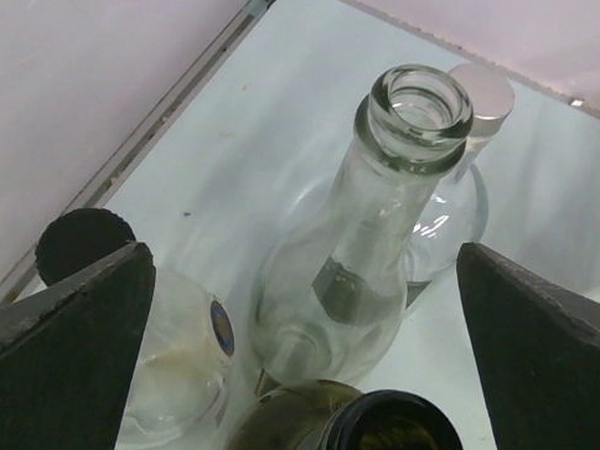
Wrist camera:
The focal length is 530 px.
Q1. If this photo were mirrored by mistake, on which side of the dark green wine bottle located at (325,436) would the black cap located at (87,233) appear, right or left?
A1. right

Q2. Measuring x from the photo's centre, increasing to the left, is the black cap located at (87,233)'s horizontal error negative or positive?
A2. positive

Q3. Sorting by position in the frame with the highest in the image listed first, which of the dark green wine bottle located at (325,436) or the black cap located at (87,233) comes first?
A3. the black cap

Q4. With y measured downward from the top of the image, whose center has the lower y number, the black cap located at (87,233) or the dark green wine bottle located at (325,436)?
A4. the black cap

